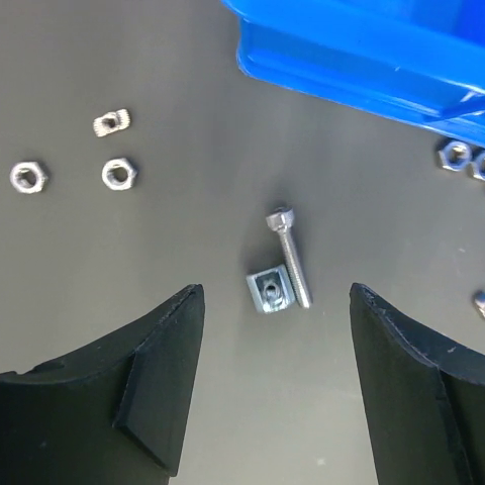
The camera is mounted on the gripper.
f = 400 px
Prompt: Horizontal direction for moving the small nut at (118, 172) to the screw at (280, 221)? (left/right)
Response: right

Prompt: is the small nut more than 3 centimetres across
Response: no

